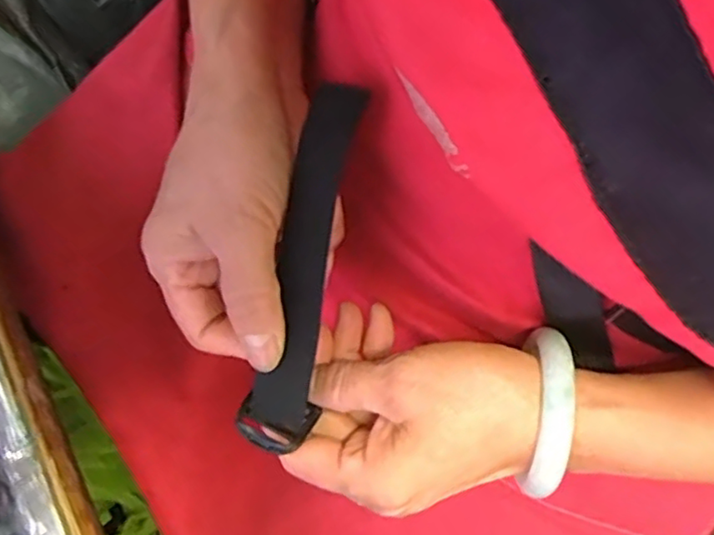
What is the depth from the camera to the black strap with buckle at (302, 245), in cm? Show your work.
Edge pixels: (353, 86), (269, 451)
Actual size across the view ≈ 15.3 cm
Size in pixels = √((353 − 269)² + (451 − 86)²) = 375 px
Focal length ≈ 640 px
Distance from the camera = focal length × actual size / size in pixels = 640 × 15.3 / 375 = 26.1 cm
